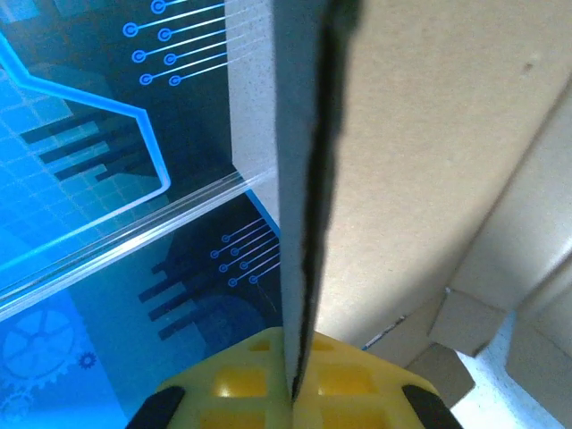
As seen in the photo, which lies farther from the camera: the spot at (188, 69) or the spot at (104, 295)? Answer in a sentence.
Comparing how far the spot at (188, 69) and the spot at (104, 295) are from the camera, the farther is the spot at (104, 295).
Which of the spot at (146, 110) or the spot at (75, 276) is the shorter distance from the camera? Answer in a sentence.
Of the spot at (146, 110) and the spot at (75, 276), the one in front from the camera's view is the spot at (146, 110).
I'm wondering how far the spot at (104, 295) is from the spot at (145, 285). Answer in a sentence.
As the crow flies, the spot at (145, 285) to the spot at (104, 295) is 3.1 inches.
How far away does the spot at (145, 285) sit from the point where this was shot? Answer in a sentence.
Judging by eye, the spot at (145, 285) is 27.6 inches from the camera.
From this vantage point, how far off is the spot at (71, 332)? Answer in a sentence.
The distance between the camera and the spot at (71, 332) comes out to 25.5 inches.
